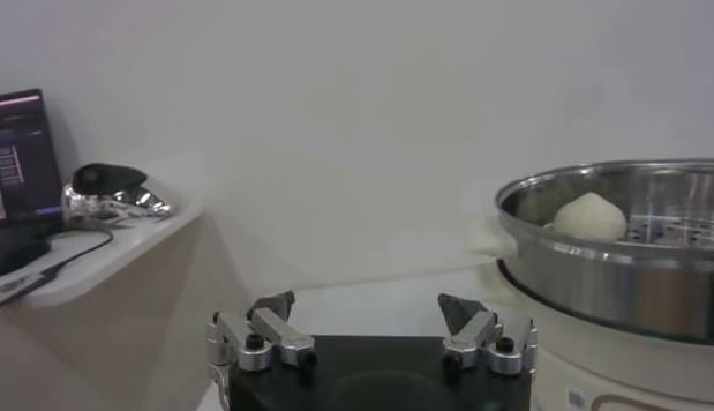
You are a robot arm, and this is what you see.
<question>How far back from the lens is the spot at x=458, y=249?
(A) 0.73m (B) 0.44m</question>
<answer>A</answer>
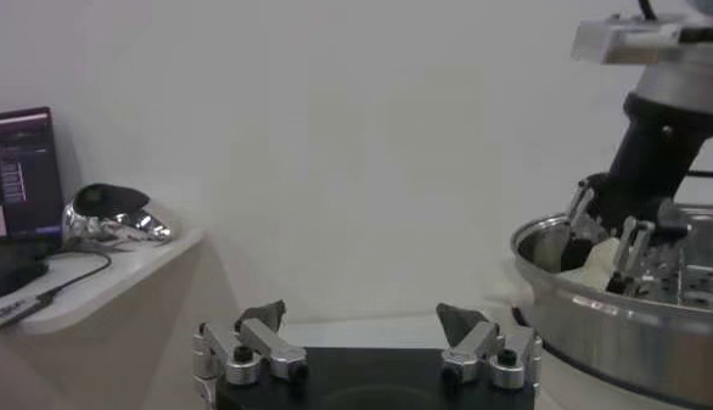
<question>How far back from the lens is the spot at x=108, y=405?
(A) 1.49m (B) 0.81m</question>
<answer>B</answer>
